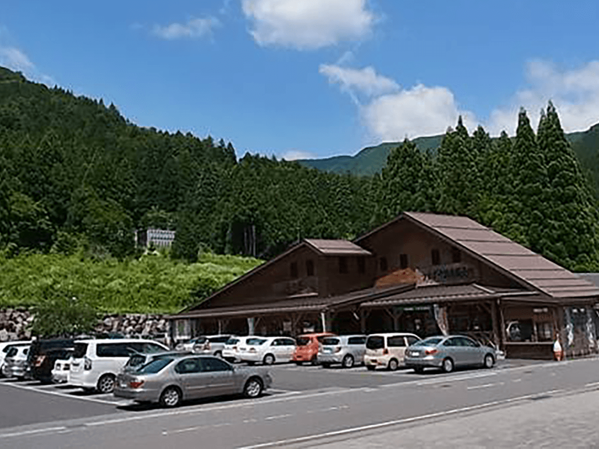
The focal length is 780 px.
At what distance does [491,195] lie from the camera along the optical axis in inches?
2799

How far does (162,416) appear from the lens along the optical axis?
18.1 meters

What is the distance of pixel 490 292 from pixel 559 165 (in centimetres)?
2918

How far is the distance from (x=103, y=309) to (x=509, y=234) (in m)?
31.3

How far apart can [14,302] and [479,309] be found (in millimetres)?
32634

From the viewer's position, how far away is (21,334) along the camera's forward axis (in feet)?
177

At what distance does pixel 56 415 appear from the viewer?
63.8 feet

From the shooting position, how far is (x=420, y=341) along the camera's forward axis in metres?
29.5

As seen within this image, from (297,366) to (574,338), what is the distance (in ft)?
42.4

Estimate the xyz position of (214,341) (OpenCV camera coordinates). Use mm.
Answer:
(-4790, 6573, 43852)

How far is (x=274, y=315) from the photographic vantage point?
157ft

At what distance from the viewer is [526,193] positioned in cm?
6128

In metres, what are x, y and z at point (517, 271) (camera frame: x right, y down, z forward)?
(10.75, 2.34, 37.90)

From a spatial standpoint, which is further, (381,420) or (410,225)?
(410,225)

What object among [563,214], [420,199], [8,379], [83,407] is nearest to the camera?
[83,407]

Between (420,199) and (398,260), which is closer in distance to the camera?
(398,260)

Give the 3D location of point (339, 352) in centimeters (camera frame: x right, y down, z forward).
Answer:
(174, 564, 3405)

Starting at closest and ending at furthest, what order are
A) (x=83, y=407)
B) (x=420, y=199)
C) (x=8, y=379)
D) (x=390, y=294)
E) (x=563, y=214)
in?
(x=83, y=407), (x=8, y=379), (x=390, y=294), (x=563, y=214), (x=420, y=199)

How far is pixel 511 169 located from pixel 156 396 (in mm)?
49740

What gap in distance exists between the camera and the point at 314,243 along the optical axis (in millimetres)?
47444

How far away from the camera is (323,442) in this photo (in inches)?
501

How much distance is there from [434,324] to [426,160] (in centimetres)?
3841

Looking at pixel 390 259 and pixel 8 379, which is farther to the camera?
pixel 390 259
